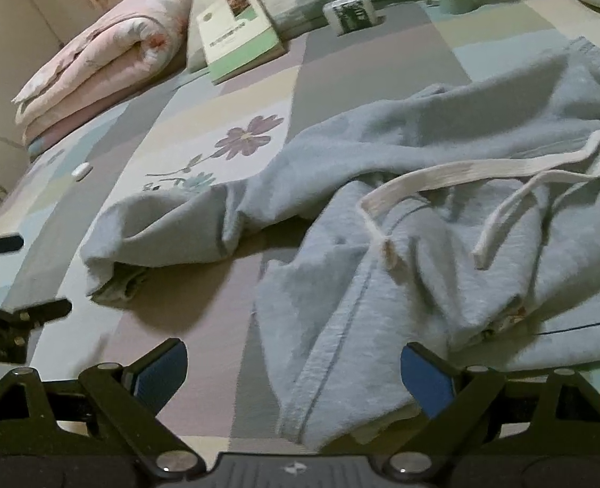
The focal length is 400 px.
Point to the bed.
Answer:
(213, 305)

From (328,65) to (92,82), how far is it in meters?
0.880

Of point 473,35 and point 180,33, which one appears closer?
point 473,35

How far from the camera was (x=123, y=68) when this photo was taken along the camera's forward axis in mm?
1011

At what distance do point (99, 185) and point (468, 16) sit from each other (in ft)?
2.388

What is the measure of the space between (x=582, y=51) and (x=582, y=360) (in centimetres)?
32.7

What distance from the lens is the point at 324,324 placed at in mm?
190

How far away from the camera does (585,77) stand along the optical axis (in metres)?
0.254

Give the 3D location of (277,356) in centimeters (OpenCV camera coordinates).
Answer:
(-1.1, 5.6, 19.2)

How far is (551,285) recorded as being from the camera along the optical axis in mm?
187

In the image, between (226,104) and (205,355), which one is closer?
(205,355)

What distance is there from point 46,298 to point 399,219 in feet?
1.715

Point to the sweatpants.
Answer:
[495, 209]

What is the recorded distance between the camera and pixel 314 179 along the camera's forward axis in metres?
0.293

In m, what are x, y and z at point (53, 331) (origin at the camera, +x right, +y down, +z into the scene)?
(-0.320, 0.112, 0.434)

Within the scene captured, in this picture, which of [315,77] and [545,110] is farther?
[315,77]

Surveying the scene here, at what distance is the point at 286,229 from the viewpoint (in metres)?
0.368

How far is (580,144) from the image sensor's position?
0.831 feet

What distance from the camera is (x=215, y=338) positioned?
1.038 ft
